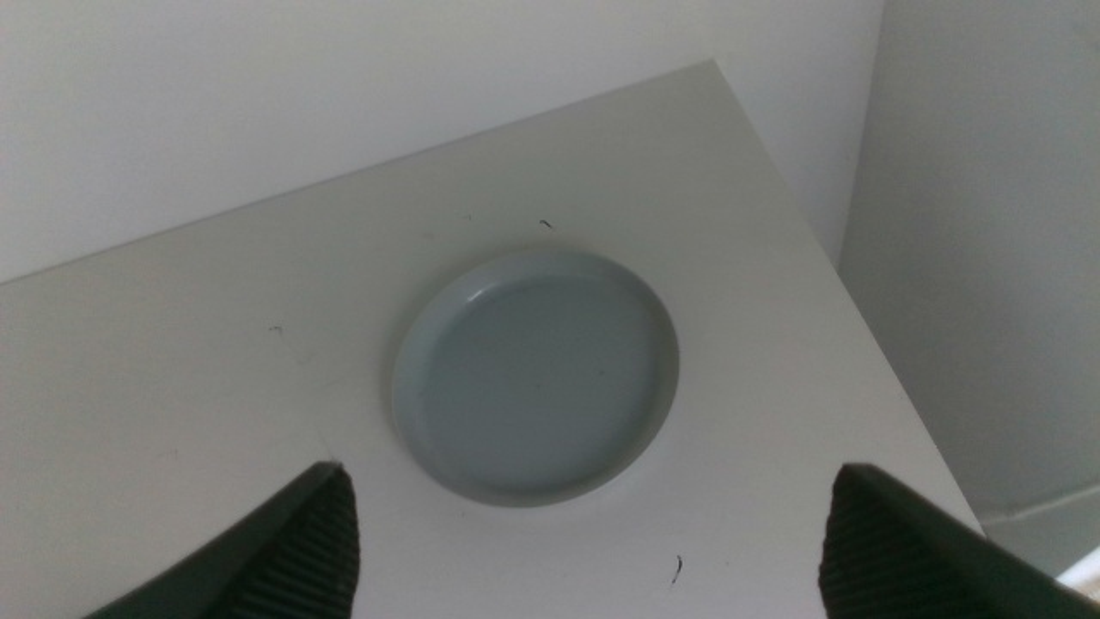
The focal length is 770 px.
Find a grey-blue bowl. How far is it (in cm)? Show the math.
Pixel: (537, 373)
Edges: (418, 461), (653, 293)
Size in the image = √((653 - 418)² + (461 - 293)²) = 289 px
Physical size ≈ 18.2 cm
Depth = focal length · physical size / size in the image = 770 · 18.2 / 289 = 48.5 cm
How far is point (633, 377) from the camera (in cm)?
48.5
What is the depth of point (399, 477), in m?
0.48
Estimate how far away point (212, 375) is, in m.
0.56
